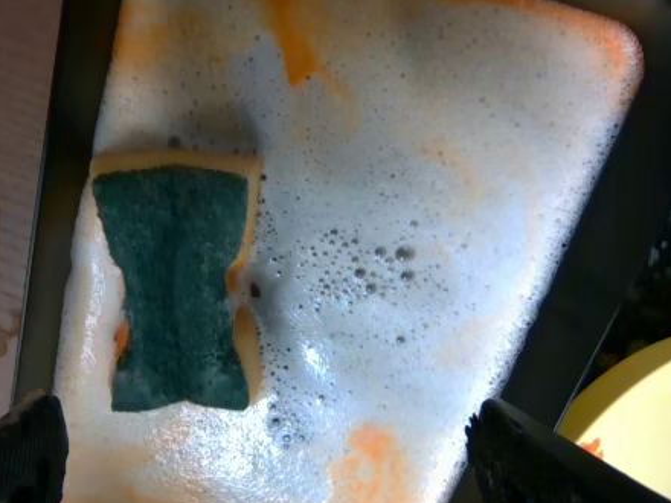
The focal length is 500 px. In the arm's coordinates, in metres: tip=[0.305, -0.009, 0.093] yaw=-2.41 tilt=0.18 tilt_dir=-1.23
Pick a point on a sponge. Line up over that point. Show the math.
Sponge: at (177, 284)
Going straight down, the gripper lands at: (249, 263)
Offset right in the image: about -0.025 m
Offset up in the image: about -0.001 m
Image right, in the arm's axes = (cos(yaw), sin(yaw)) = (cos(-2.41), sin(-2.41)) = (-0.744, -0.668)
Image up, in the arm's axes = (-sin(yaw), cos(yaw)) = (0.668, -0.744)
Move = offset right * image right + offset up * image up = -0.025 * (-0.744, -0.668) + (-0.001) * (0.668, -0.744) = (0.018, 0.017) m
Goal = tip + move = (0.305, -0.009) + (0.018, 0.017) = (0.323, 0.008) m
Length of the move = sqrt(0.018^2 + 0.017^2) = 0.025 m
Lined up before the move (within 0.02 m)? 0.025 >= 0.02, so no
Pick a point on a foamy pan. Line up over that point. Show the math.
Foamy pan: at (465, 156)
Going straight down, the gripper lands at: (249, 263)
Offset right in the image: about 0.079 m
Offset up in the image: about 0.041 m
Image right, in the arm's axes = (cos(yaw), sin(yaw)) = (cos(-2.41), sin(-2.41)) = (-0.744, -0.668)
Image up, in the arm's axes = (-sin(yaw), cos(yaw)) = (0.668, -0.744)
Move = offset right * image right + offset up * image up = 0.079 * (-0.744, -0.668) + 0.041 * (0.668, -0.744) = (-0.031, -0.083) m
Goal = tip + move = (0.305, -0.009) + (-0.031, -0.083) = (0.274, -0.092) m
Length of the move = sqrt((-0.031)^2 + (-0.083)^2) = 0.089 m
Lined up before the move (within 0.02 m)? 0.089 >= 0.02, so no
